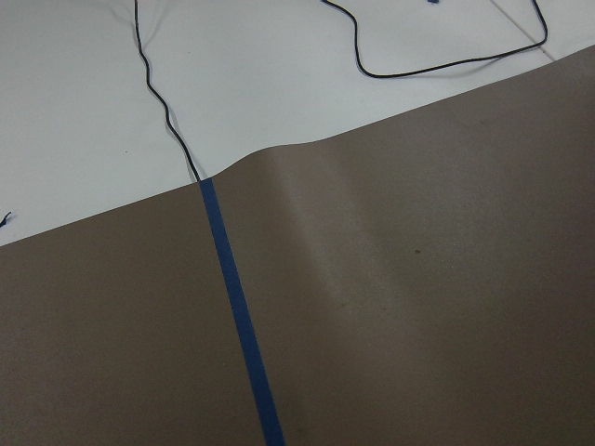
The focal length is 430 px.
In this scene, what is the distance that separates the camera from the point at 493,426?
8.91 inches

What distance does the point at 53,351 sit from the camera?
0.915ft

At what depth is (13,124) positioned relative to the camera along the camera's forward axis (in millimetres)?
557

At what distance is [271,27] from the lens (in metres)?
0.597

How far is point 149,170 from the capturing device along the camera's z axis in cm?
48.8

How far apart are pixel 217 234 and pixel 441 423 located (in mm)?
184

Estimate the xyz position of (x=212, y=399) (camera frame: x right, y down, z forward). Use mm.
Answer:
(-50, 101, 251)

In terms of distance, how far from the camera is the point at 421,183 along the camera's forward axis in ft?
1.018

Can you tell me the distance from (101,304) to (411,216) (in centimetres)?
21.9

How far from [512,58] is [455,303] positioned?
0.387 m

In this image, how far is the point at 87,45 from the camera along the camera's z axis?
62.7cm

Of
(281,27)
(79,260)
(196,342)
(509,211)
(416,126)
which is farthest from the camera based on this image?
(281,27)

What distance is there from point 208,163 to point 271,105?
0.108m

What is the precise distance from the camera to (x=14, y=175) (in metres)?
0.510

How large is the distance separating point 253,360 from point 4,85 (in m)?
0.586

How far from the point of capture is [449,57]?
0.527 metres

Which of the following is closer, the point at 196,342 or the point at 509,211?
the point at 196,342

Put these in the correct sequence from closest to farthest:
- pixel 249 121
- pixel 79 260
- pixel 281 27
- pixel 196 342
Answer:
pixel 196 342, pixel 79 260, pixel 249 121, pixel 281 27

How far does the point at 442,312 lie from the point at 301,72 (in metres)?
0.383

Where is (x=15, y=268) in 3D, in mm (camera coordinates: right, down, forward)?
(-207, 32, 315)

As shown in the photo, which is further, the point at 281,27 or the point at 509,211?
the point at 281,27

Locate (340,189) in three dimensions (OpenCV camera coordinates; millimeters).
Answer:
(31, -27, 316)

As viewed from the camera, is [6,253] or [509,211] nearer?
[509,211]
